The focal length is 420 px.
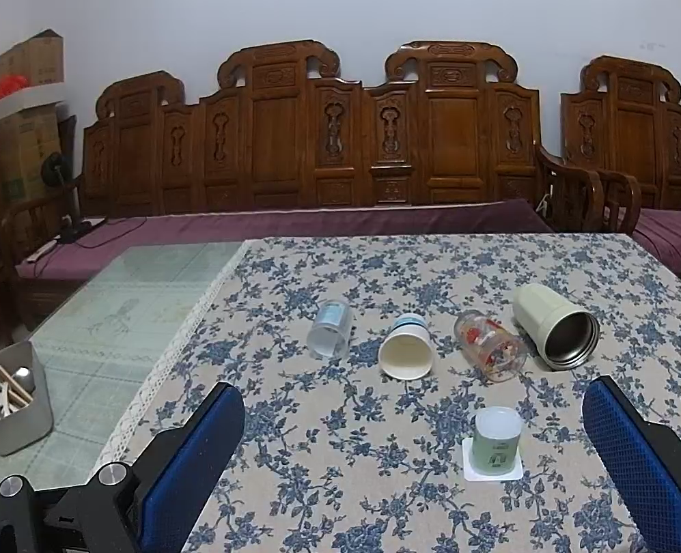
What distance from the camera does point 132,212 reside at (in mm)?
1809

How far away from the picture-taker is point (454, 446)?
42.9cm

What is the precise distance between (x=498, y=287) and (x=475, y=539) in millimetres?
509

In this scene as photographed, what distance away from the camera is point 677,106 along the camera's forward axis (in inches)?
50.87

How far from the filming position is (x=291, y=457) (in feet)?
1.44

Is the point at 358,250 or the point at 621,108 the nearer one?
the point at 358,250

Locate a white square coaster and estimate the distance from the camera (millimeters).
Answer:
(470, 474), 389 millimeters

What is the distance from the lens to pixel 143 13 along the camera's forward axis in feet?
5.07

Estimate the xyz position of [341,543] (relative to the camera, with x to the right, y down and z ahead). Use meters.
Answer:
(-0.010, 0.248, 0.336)

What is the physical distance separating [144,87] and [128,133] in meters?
0.22

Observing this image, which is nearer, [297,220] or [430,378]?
[430,378]

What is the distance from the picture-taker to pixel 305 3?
57.45 inches

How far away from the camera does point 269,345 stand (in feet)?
2.10

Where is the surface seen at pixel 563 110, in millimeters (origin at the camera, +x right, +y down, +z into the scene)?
(888, -686, 1436)

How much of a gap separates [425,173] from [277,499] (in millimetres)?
1398

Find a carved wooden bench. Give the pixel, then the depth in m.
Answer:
(307,156), 1.630 m

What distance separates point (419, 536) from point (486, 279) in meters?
0.54

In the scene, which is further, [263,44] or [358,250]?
[263,44]

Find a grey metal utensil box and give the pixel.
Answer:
[15, 404]

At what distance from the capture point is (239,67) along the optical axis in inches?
62.42
